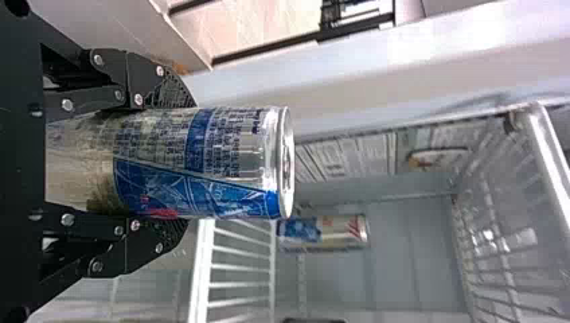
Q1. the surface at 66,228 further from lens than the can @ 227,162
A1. No.

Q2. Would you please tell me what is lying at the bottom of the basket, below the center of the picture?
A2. It is a silver and blue drink can lying on its side.

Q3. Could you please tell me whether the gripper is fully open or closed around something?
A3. The gripper is closed around an object.

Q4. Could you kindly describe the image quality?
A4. Slightly blurry and low resolution.

